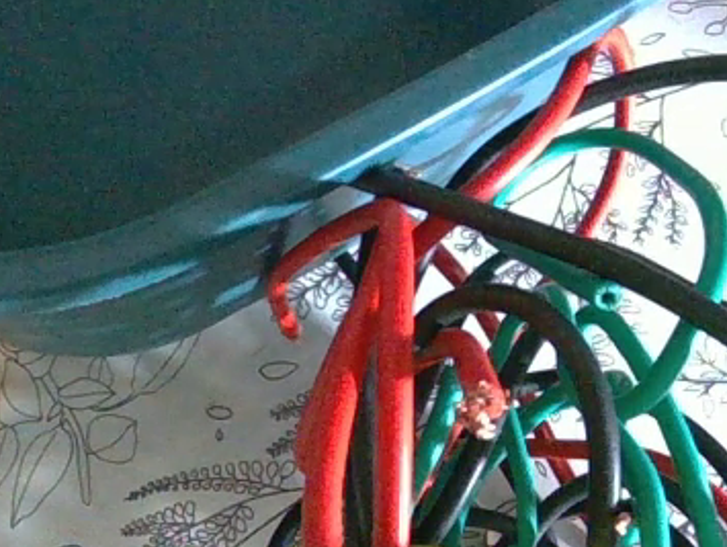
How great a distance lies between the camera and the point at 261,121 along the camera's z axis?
16.2cm

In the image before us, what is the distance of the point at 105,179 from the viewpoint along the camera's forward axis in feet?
0.505

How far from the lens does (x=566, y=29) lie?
3.34 inches

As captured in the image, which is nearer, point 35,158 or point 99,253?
point 99,253

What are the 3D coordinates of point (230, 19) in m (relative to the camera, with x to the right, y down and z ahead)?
(-0.028, -0.053, 0.170)

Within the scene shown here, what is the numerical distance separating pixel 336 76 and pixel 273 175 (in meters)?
0.098

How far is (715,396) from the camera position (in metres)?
0.152

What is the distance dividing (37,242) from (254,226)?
88 millimetres

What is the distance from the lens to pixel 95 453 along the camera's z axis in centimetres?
13.8

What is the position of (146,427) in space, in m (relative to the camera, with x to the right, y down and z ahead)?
(-0.039, 0.027, 0.140)

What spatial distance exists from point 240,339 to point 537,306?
75 mm

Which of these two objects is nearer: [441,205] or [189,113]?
[441,205]

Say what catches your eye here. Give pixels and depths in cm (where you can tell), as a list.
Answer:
- table (1, 494): 13.4 cm
- cables (603, 472)
- teal bin (205, 21): 16.9 cm

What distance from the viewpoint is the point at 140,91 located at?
0.530 feet

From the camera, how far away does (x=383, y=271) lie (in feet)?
0.252

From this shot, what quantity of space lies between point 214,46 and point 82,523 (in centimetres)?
9.7

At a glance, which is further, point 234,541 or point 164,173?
point 164,173

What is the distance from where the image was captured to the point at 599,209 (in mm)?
144
